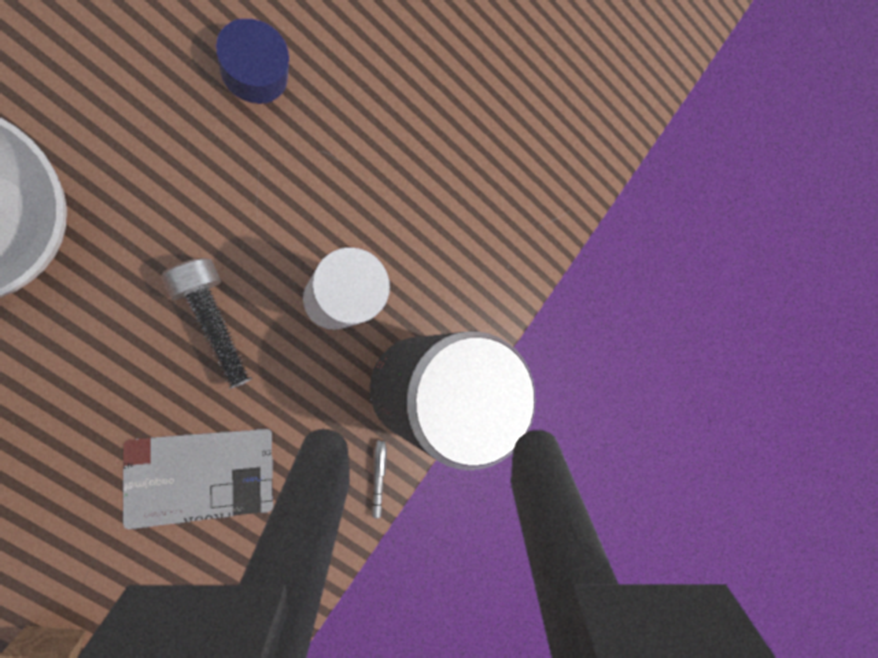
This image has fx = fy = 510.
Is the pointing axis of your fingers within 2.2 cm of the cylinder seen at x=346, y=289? no
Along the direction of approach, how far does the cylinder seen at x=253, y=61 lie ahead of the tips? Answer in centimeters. 26.5 cm from the fingertips.
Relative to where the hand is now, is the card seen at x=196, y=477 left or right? Left.
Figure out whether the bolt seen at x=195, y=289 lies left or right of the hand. Left for the bolt seen at x=195, y=289.
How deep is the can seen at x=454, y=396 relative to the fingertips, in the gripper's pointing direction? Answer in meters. The can seen at x=454, y=396: 0.142 m.
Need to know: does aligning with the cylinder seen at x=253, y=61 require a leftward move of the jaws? yes
